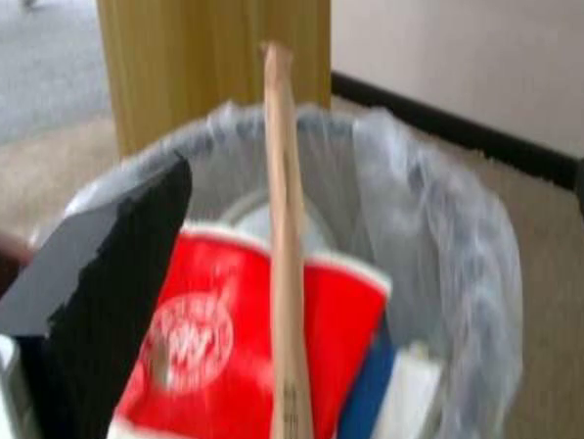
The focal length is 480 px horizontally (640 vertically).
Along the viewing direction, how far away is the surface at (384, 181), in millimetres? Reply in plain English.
The camera sees the surface at (384, 181) at a depth of 277 mm.
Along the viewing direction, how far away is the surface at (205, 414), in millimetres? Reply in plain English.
The camera sees the surface at (205, 414) at a depth of 239 mm.
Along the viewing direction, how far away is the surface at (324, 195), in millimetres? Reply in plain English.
The camera sees the surface at (324, 195) at a depth of 304 mm.
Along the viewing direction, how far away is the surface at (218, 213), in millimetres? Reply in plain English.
The camera sees the surface at (218, 213) at a depth of 325 mm.
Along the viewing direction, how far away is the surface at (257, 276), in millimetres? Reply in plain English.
The camera sees the surface at (257, 276) at a depth of 257 mm.
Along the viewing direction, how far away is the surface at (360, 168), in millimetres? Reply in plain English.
The camera sees the surface at (360, 168) at a depth of 287 mm.
